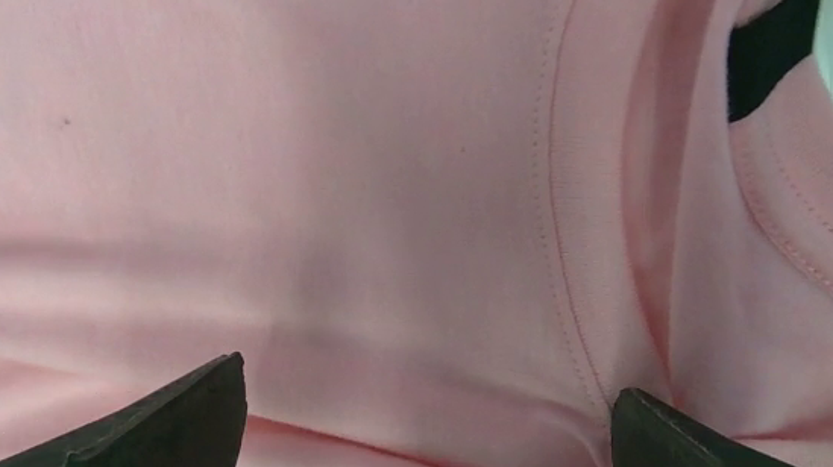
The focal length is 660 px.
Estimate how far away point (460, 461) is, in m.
0.163
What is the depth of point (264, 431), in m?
0.177
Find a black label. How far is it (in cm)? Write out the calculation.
Pixel: (773, 44)
Opposite edges: (749, 20), (795, 64)
Span in the image = √((795 - 749)² + (64 - 20)²) = 64 px
Real span ≈ 1.2 cm
Distance from the camera = focal length × real span / span in the image = 660 × 1.2 / 64 = 12.4 cm
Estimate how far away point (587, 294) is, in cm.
14.1
